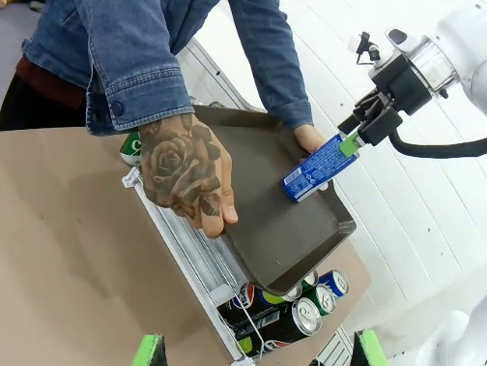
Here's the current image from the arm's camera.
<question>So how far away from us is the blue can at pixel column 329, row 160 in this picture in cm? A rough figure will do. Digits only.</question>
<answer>53</answer>
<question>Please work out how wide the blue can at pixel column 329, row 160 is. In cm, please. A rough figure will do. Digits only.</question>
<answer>5</answer>
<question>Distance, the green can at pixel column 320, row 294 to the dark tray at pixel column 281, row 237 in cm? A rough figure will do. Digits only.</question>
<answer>11</answer>
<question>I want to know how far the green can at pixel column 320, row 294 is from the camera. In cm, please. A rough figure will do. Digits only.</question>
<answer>53</answer>
